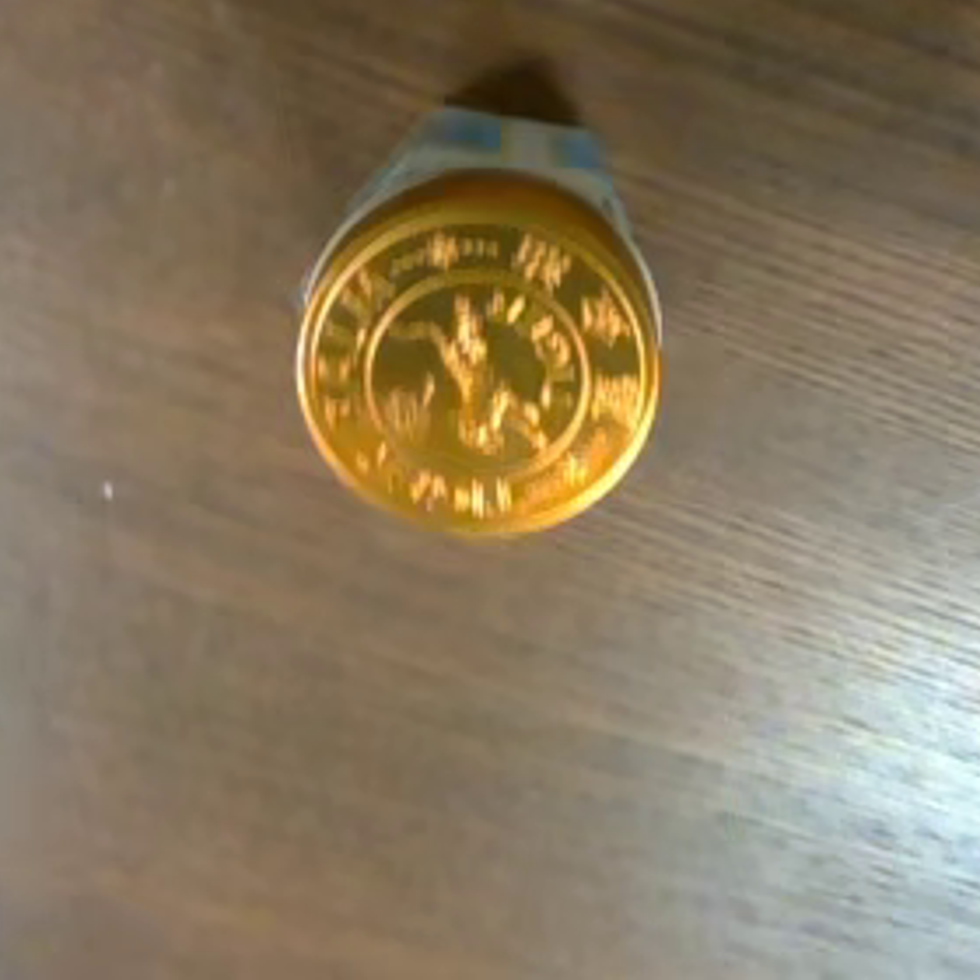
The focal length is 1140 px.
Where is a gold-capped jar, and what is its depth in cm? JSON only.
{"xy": [481, 365], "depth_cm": 12.0}
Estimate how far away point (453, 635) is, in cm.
19.4
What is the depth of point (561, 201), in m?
0.119
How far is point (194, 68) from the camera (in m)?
0.161
